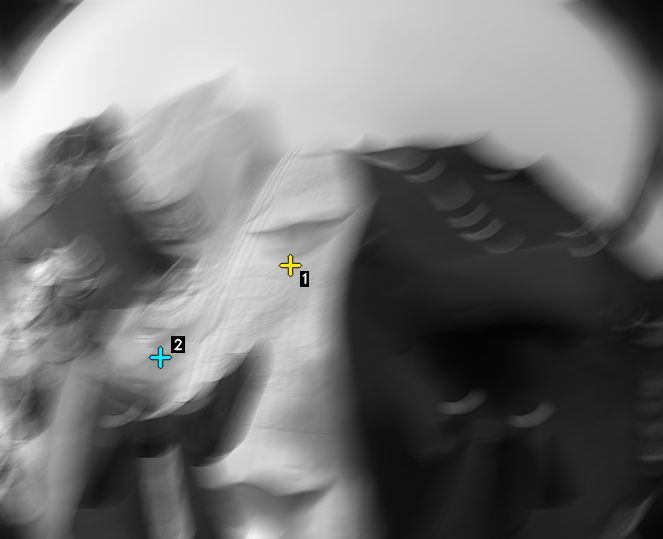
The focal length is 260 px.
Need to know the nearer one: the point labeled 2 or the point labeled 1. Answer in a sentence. Between the point labeled 2 and the point labeled 1, the one more in the foreground is the point labeled 1.
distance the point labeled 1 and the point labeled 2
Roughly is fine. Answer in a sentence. Going straight from the point labeled 1 to the point labeled 2 covers 23 centimeters.
